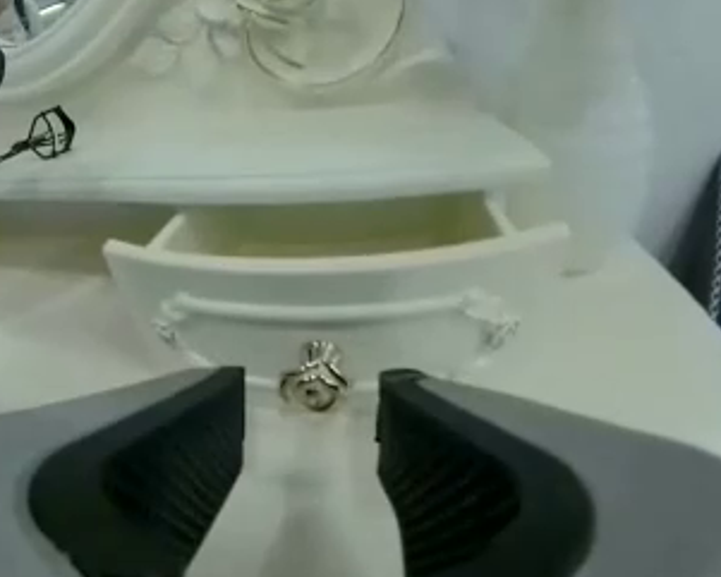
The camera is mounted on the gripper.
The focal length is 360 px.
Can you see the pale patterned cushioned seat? Nope
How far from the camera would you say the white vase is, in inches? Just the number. 6.0
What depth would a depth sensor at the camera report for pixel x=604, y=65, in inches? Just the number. 5.7
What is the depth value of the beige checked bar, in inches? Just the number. No beige checked bar in this image
